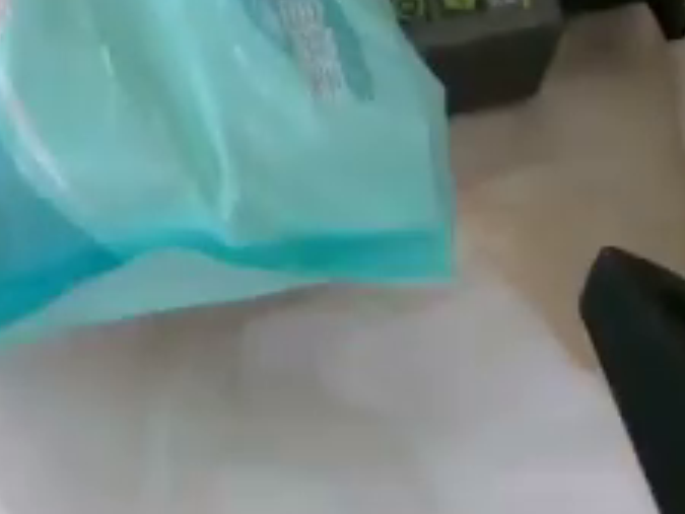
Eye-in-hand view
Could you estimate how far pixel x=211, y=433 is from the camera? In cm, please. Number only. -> 21.8
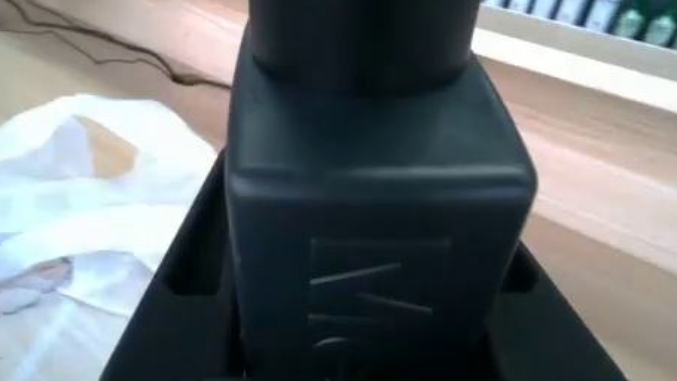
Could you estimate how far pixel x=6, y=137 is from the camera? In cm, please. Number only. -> 29.2
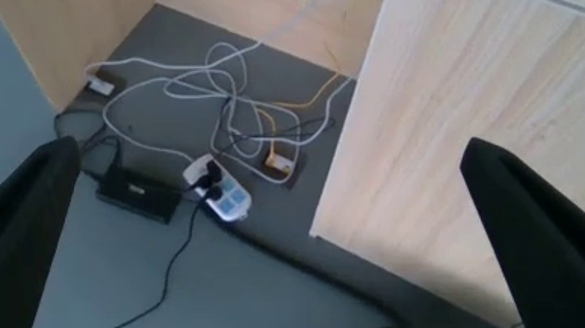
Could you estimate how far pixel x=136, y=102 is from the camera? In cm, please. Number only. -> 119.4
